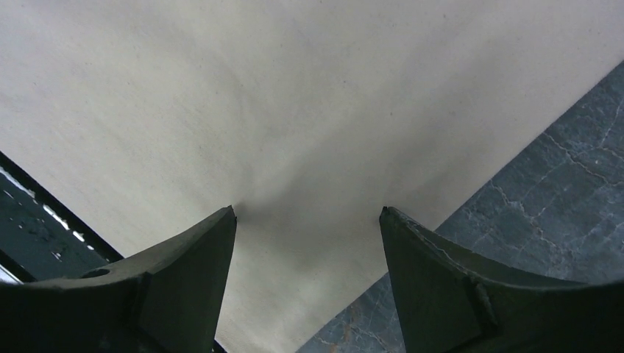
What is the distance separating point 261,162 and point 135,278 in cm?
8.9

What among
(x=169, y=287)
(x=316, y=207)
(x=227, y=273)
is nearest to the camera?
(x=169, y=287)

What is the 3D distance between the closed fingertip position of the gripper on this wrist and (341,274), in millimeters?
38

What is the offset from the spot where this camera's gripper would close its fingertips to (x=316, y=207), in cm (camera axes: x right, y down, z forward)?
(0.5, -0.3, 0.5)

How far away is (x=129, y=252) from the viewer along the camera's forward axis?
166 millimetres

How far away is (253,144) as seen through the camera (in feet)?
0.491

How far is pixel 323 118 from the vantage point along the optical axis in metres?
0.145

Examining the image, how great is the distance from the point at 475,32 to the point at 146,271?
149 mm

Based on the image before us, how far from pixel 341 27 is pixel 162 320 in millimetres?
126

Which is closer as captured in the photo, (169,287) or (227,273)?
(169,287)

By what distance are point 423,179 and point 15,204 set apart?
209 mm

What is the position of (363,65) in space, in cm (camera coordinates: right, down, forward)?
(2.3, -4.9, 13.9)

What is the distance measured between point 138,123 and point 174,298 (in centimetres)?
10.1

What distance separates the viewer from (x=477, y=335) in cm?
6.4

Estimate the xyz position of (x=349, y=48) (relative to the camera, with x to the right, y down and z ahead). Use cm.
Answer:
(1.7, -5.6, 13.8)

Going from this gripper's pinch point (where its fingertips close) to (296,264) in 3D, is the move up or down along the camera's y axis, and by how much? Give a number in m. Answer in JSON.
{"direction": "down", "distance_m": 0.027}

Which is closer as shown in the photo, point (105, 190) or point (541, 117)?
point (541, 117)

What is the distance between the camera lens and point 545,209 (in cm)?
14.8

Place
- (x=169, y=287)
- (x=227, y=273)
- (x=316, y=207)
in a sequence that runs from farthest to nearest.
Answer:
(x=316, y=207), (x=227, y=273), (x=169, y=287)

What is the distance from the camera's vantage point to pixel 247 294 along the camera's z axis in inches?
6.54

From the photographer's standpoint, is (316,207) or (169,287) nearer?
(169,287)

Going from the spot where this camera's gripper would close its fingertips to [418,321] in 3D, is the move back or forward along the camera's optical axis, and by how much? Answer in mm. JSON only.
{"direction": "back", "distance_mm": 51}

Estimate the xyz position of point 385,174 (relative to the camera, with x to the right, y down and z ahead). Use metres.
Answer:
(0.035, -0.001, 0.148)

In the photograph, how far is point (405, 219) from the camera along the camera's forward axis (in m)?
0.121

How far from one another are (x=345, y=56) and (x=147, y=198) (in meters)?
0.118

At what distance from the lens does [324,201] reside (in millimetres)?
153

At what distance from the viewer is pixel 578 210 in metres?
0.147
